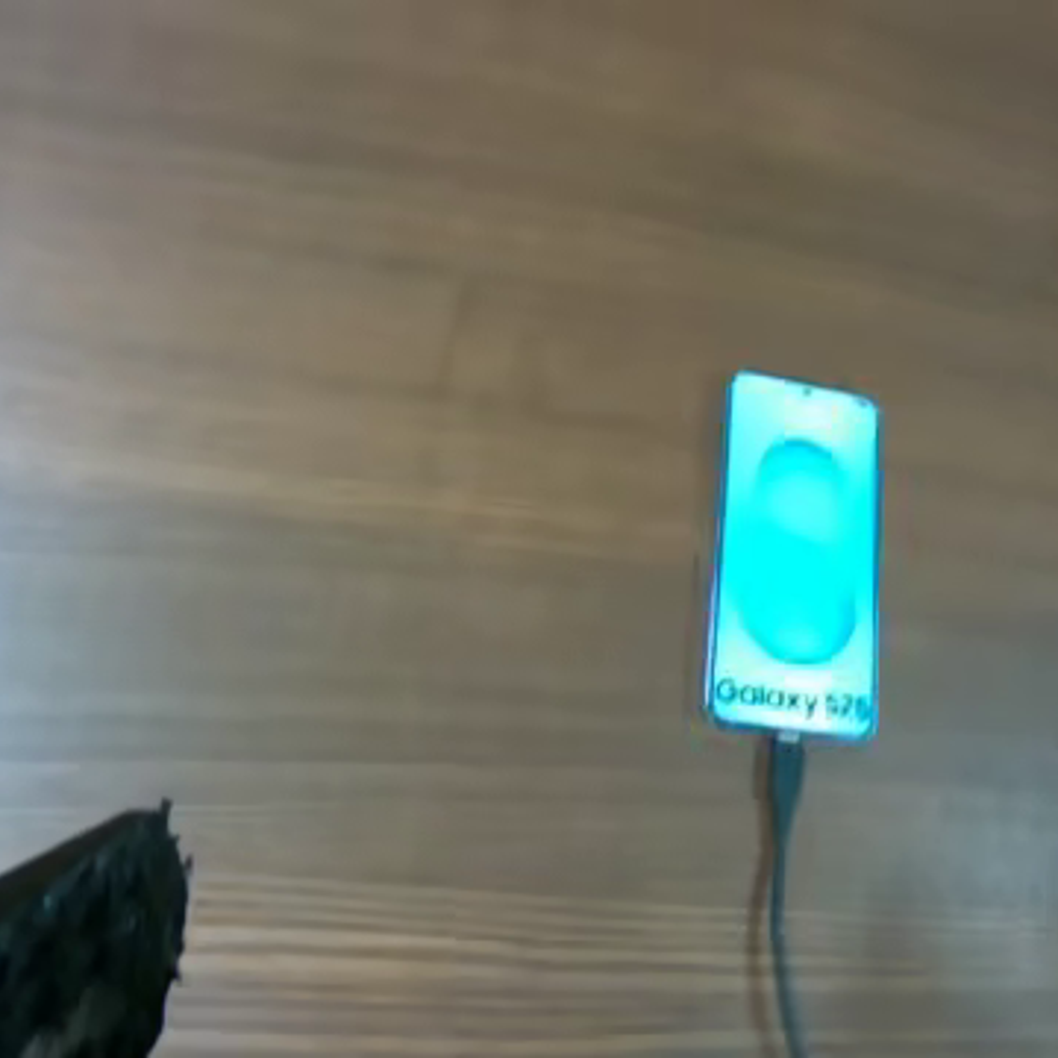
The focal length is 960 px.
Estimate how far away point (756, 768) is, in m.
0.363
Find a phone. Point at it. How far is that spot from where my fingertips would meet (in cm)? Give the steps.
Where the fingertips would meet: pixel (636, 868), depth ≈ 9.5 cm
Phone: pixel (797, 518), depth ≈ 38.9 cm
Forward = object depth − fingertip depth = 38.9 − 9.5 = 29.4 cm
Right of the fingertips ≈ 6.3 cm
Down from the fingertips ≈ -3.9 cm
Straight-line distance = √(forward² + right² + down²) = √(29.4² + 6.3² + (-3.9)²) = 30.3 cm
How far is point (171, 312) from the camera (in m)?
0.345
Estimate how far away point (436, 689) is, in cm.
33.6
